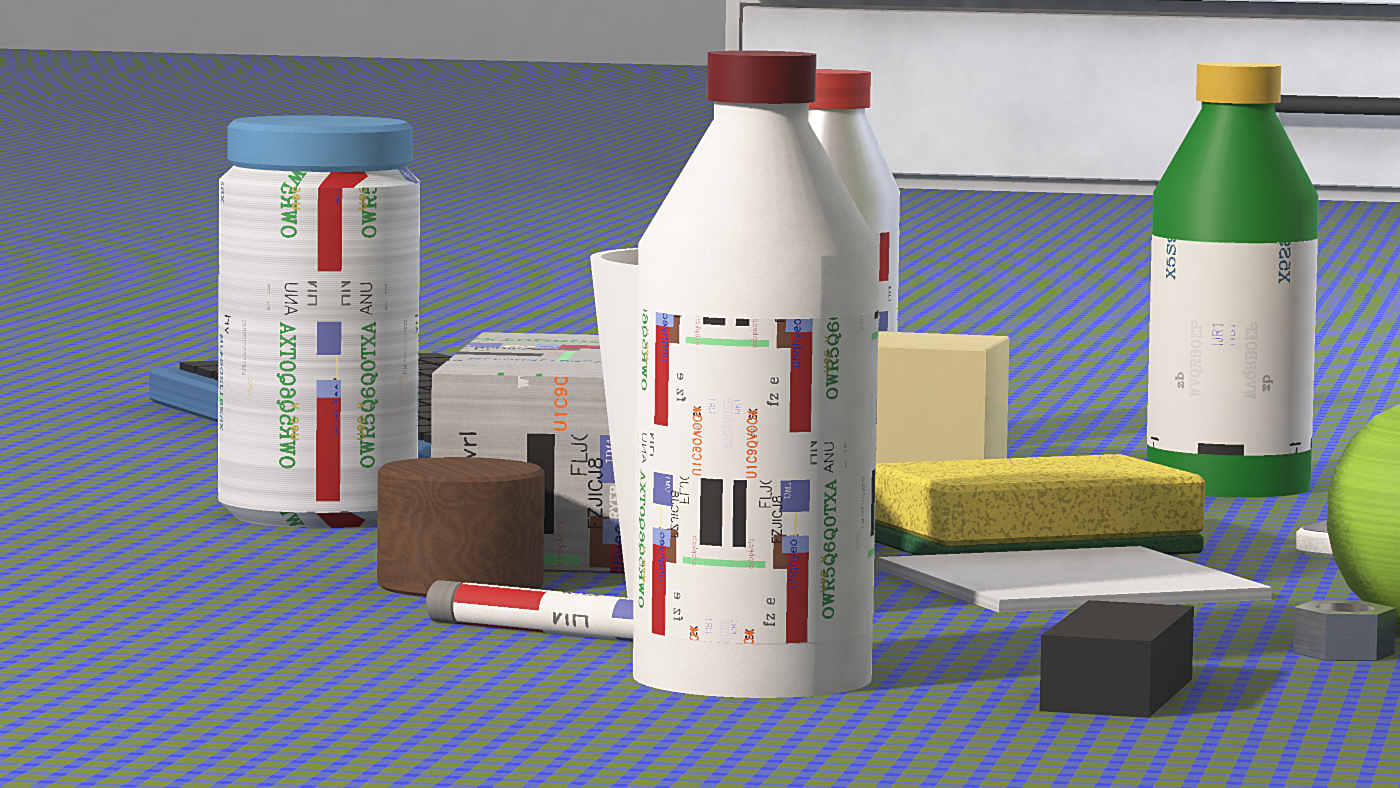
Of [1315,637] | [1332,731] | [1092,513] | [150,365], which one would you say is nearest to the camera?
[1332,731]

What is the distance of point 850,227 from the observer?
1451 millimetres

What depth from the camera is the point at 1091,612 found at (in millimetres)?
1472

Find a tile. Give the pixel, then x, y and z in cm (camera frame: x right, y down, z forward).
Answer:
[1072,578], at (11.6, 5.7, 165.1)

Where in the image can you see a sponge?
(1038, 505)

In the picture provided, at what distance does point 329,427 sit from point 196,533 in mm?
56

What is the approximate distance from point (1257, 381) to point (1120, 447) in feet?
0.493

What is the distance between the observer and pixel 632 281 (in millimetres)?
1568

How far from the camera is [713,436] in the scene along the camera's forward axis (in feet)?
4.732

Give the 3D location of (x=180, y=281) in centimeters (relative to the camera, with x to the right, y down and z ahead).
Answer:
(-25.8, -5.6, 263.3)

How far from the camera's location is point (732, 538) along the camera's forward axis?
1.444 meters

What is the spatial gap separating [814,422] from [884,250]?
512mm

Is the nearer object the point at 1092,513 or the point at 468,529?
the point at 468,529

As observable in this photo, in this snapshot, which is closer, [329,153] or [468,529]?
[468,529]

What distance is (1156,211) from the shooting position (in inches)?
74.40

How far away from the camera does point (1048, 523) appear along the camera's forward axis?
67.50 inches

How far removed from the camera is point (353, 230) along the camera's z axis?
1.752 meters

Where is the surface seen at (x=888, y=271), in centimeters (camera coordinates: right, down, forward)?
(6.9, -4.5, 195.4)

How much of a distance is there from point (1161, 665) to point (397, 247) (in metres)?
0.413
